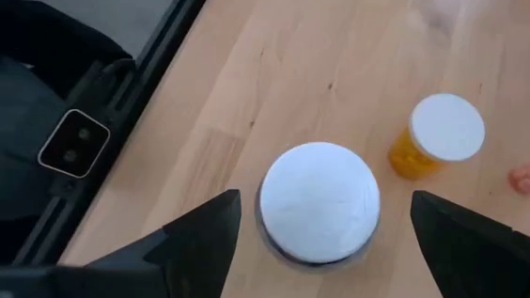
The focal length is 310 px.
Input: If the arm reached for the image centre instead of the white cap near (445, 120), which way would it need to shift to reach the white cap near (445, 120), left or right?
Options: right | left
Output: right
Input: If this photo were rotated a quarter turn clockwise, which part would the white cap near (445, 120) end up in, top or bottom?
Options: top | bottom
Output: bottom
